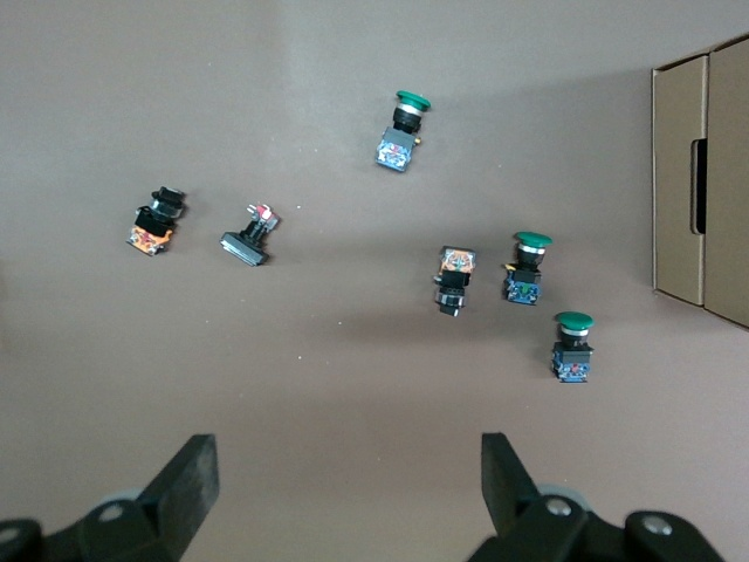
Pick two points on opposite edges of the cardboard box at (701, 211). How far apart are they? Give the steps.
Physical size ~ 23.3 cm
Opposite edges: (701, 52), (701, 305)
Size in the image = 305 - 52 = 253 px
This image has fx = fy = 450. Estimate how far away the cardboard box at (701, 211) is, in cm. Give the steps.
Distance = focal length * physical size / size in the image = 450 * 23.3 / 253 = 41.4 cm
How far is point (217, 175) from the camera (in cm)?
51.2
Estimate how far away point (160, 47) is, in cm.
48.4
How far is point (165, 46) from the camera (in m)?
0.483
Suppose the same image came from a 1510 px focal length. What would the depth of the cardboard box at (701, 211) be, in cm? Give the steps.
Distance = focal length * physical size / size in the image = 1510 * 23.3 / 253 = 139.1 cm
